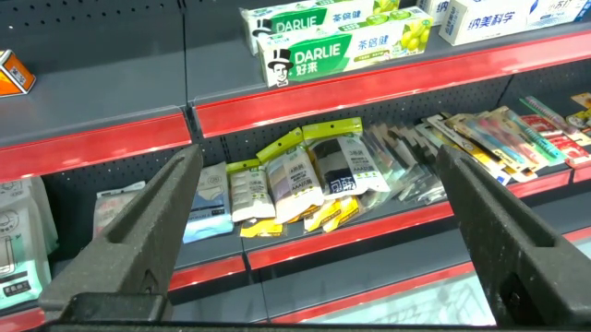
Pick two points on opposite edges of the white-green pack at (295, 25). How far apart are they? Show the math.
Real size ≈ 18.3 cm
Endpoints: (245, 32), (371, 15)
Apparent size = √((371 − 245)² + (32 − 15)²) = 127 px
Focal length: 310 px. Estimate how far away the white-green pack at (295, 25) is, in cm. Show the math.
Depth = focal length × real size / apparent size = 310 × 18.3 / 127 = 44.7 cm
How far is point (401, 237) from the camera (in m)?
1.059
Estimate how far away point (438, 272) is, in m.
1.008
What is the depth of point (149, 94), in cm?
39.2
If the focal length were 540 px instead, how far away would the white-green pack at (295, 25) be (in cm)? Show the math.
Depth = focal length × real size / apparent size = 540 × 18.3 / 127 = 77.8 cm
